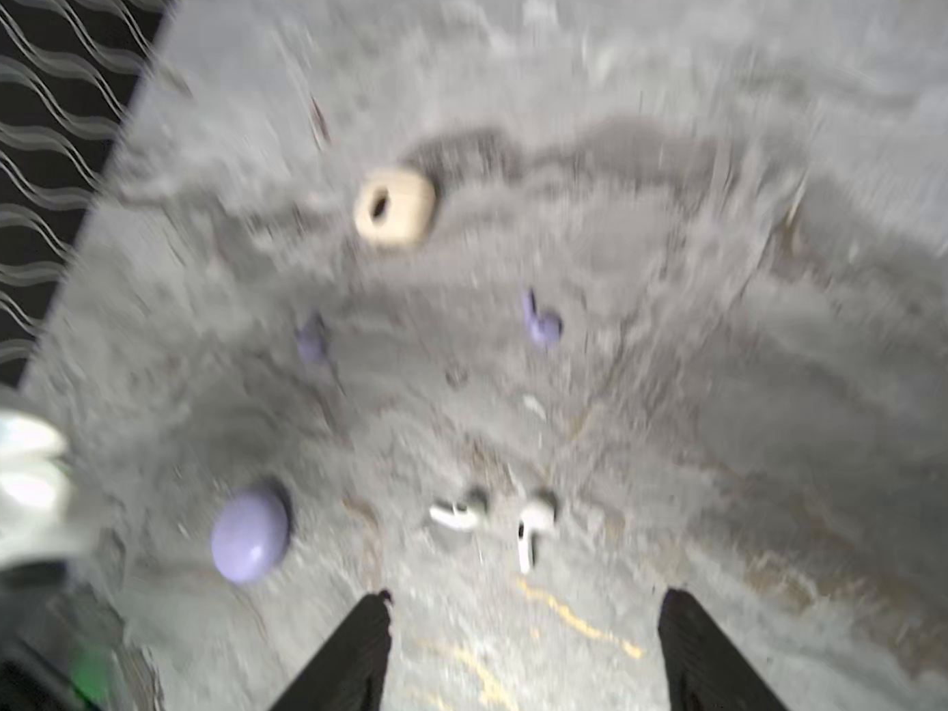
Is the gripper going to be short of the cream case near (393,205) even after moving 6.4 in in the direction it points?
(A) No
(B) Yes
=> B
wrist camera: gripper needs up or down to point at the cream case near (393,205)?
(A) up
(B) down
=> A
Is the lavender case near (251,539) inside 5 in of the manipulator's finger tips?
(A) Yes
(B) No
=> B
How far is the cream case near (393,205) laterally from where the fingertips are?
(A) 3.0 in right
(B) 3.0 in left
=> B
